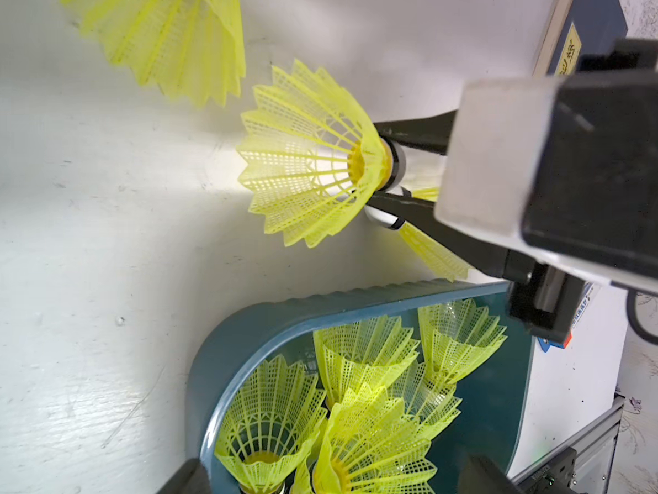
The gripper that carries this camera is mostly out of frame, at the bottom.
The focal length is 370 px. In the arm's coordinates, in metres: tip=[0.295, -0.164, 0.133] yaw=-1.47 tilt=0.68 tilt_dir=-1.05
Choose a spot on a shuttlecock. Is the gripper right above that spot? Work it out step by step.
Shuttlecock: at (275, 416)
Going straight down, the gripper lands at: (200, 327)
Gap right in the picture ~ 0.030 m
Gap up in the picture ~ -0.049 m
Picture right, in the arm's axes = (cos(yaw), sin(yaw)) = (cos(-1.47), sin(-1.47)) = (0.101, -0.995)
Picture up, in the arm's axes = (-sin(yaw), cos(yaw)) = (0.995, 0.101)
Move = gap right * picture right + gap up * picture up = 0.030 * (0.101, -0.995) + (-0.049) * (0.995, 0.101) = (-0.046, -0.035) m
New position = tip + move = (0.295, -0.164) + (-0.046, -0.035) = (0.249, -0.199) m
Length of the move = sqrt((-0.046)**2 + (-0.035)**2) = 0.058 m
Lined up (within 0.02 m)? 0.058 >= 0.02, so no
